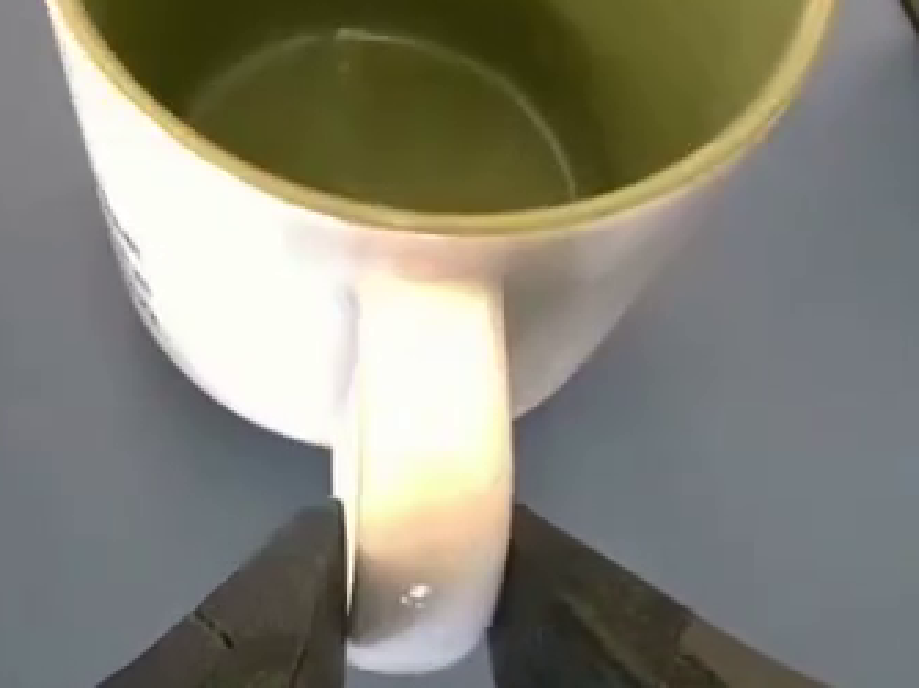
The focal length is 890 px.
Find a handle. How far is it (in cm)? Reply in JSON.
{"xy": [422, 447], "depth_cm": 8.6}
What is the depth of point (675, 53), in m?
0.137
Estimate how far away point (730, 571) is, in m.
0.177
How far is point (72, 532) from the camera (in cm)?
16.9
